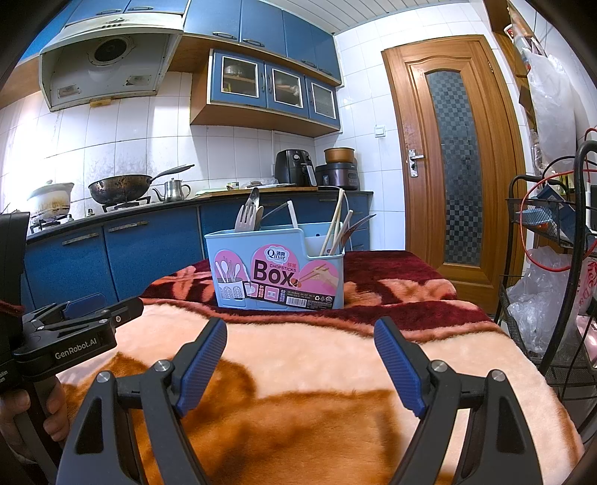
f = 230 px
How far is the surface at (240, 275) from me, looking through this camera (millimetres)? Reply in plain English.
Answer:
Measured from the camera, the surface at (240, 275) is 301 mm away.
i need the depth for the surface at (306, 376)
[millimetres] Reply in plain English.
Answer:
From where the picture was taken, the surface at (306, 376) is about 172 mm away.
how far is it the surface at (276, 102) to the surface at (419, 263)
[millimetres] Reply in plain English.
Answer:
The 3D distance between the surface at (276, 102) and the surface at (419, 263) comes to 1290 mm.
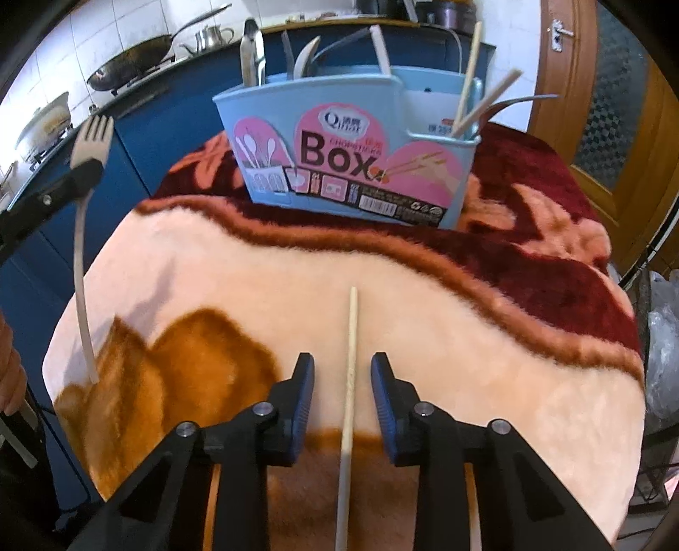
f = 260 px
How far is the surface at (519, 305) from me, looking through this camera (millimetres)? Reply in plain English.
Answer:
Measured from the camera, the surface at (519, 305) is 135 mm away.
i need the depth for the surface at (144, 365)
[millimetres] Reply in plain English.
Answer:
From where the picture was taken, the surface at (144, 365) is about 140 mm away.
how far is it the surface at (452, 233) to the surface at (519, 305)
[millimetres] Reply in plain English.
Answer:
The 3D distance between the surface at (452, 233) and the surface at (519, 305) comes to 70 mm.
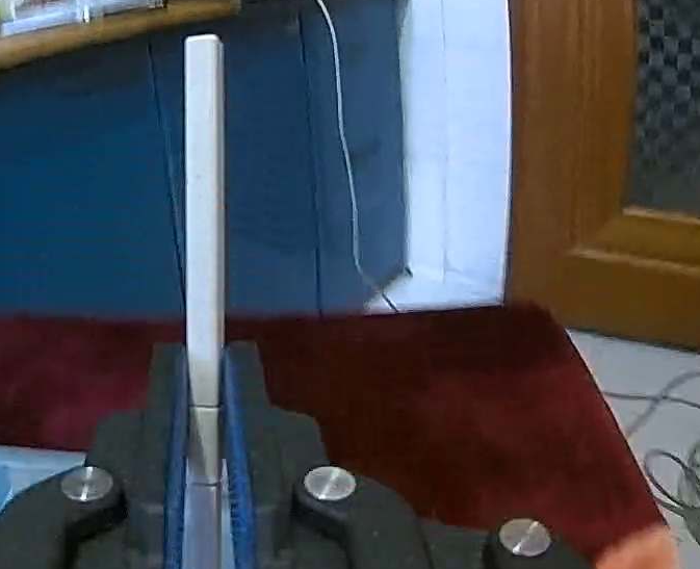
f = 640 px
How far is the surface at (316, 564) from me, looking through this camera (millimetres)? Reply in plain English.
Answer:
Measured from the camera, the surface at (316, 564) is 75 mm away.
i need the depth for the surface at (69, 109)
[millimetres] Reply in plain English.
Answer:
From where the picture was taken, the surface at (69, 109) is about 795 mm away.
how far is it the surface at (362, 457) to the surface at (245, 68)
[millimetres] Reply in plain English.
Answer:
The 3D distance between the surface at (362, 457) and the surface at (245, 68) comes to 867 mm.
